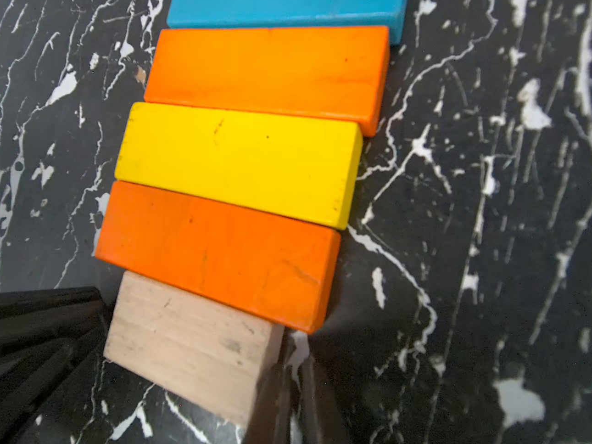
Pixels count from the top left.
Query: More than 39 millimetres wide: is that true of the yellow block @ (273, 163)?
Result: No
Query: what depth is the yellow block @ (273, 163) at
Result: I'd estimate 93 millimetres.
